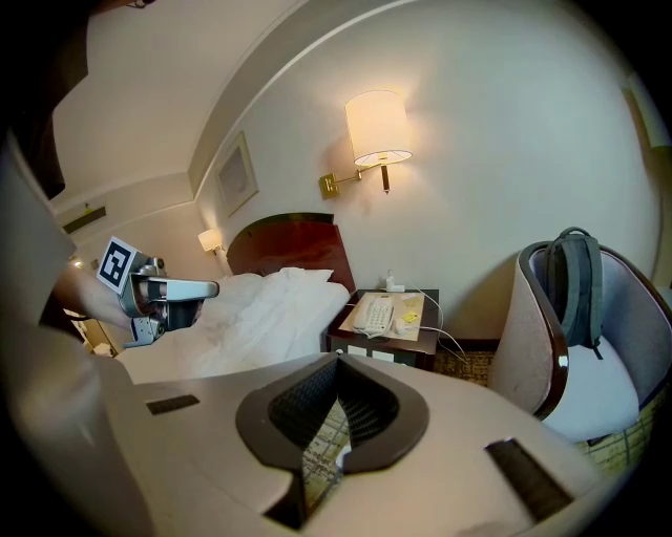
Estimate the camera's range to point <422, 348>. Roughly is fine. ~50 centimeters.
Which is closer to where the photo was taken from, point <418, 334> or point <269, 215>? Point <418, 334>.
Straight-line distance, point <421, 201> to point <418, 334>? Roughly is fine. ~60 centimeters.
